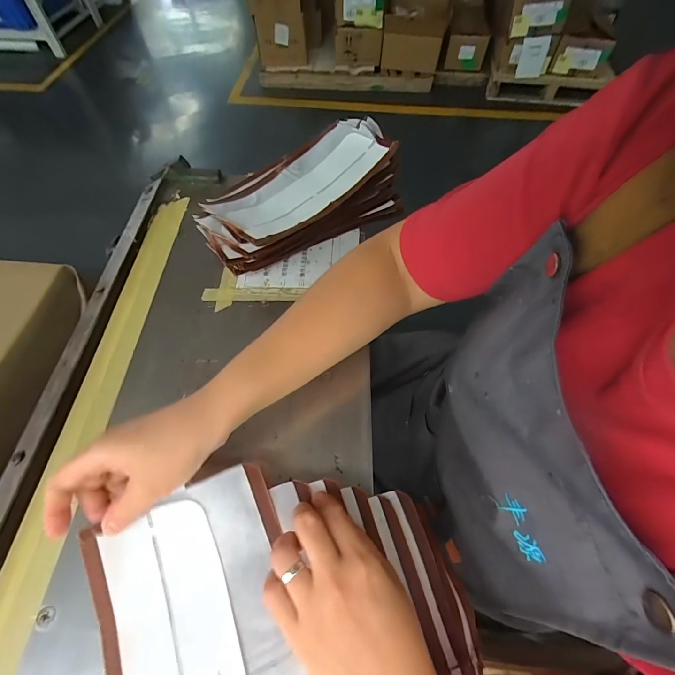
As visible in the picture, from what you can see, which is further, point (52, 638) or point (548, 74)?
point (548, 74)

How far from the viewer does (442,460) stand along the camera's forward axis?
1.063ft

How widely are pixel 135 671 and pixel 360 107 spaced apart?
270.0 cm

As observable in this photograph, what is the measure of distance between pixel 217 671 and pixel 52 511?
0.481 feet

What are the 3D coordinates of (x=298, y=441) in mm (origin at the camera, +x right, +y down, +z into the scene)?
(-35, 93, 318)

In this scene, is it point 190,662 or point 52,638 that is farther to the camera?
point 52,638

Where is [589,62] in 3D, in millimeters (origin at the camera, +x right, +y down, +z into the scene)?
(1320, -1441, 1856)

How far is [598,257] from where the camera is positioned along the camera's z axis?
7.46 inches

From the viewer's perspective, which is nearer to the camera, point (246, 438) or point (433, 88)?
point (246, 438)

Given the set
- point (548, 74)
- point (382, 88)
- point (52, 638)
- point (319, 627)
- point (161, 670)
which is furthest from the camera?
point (382, 88)

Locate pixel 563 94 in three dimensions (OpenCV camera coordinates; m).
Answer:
(1.261, -1.355, 1.972)

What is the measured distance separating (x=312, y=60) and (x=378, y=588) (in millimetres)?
2749

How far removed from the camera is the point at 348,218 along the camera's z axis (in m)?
0.45

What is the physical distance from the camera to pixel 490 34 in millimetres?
1796

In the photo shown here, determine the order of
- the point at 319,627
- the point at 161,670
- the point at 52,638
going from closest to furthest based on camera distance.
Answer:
the point at 319,627 < the point at 161,670 < the point at 52,638

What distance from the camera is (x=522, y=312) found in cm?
21.5

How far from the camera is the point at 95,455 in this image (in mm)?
225

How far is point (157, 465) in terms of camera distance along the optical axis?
22.9 cm

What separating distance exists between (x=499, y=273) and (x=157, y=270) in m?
0.42

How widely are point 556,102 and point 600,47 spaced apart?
0.27m

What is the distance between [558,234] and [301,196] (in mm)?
293

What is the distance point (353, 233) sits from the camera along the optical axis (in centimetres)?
45.8

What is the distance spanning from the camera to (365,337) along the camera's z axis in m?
0.31
